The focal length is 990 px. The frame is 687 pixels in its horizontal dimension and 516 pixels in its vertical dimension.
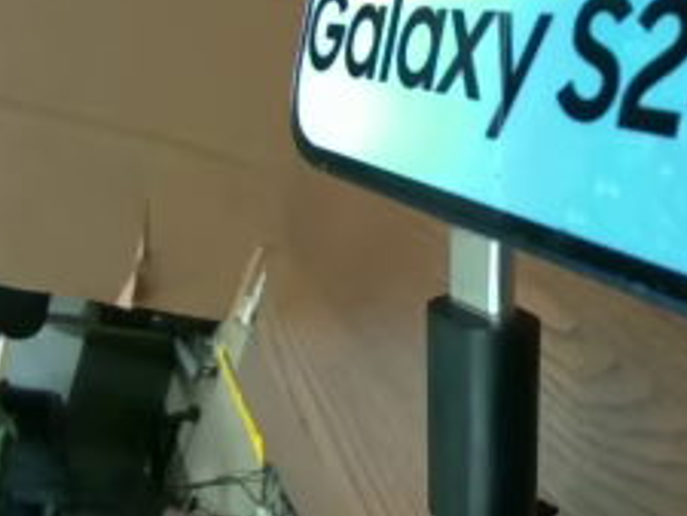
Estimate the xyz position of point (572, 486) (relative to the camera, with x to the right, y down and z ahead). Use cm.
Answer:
(10.7, 10.7, 45.4)

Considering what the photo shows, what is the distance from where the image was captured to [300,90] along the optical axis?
4.11 inches

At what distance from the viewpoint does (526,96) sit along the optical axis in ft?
0.230

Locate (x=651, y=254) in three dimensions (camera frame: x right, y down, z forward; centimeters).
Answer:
(1.9, 0.0, 5.8)

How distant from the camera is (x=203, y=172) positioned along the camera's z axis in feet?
2.826

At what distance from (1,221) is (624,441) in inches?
22.04

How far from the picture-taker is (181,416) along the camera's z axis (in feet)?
11.272

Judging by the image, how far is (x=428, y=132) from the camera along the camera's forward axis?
0.082m

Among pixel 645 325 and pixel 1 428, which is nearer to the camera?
pixel 645 325

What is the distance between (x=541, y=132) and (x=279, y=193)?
82.8 centimetres

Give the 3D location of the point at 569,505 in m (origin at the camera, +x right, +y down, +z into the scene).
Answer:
(0.106, 0.115, 0.454)

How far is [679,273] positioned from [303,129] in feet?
0.178

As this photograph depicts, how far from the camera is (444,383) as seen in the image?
8.5 cm

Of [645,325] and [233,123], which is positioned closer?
[645,325]

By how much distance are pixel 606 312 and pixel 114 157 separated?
49.3 cm

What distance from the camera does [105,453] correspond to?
339.5 centimetres

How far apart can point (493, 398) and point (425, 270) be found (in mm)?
551

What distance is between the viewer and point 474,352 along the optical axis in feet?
0.270

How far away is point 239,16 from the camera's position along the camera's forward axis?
2.714 feet

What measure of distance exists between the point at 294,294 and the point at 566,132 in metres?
0.774

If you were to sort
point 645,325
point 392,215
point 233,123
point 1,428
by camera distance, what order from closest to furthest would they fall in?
point 645,325
point 392,215
point 233,123
point 1,428

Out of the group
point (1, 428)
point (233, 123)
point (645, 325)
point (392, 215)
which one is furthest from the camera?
point (1, 428)
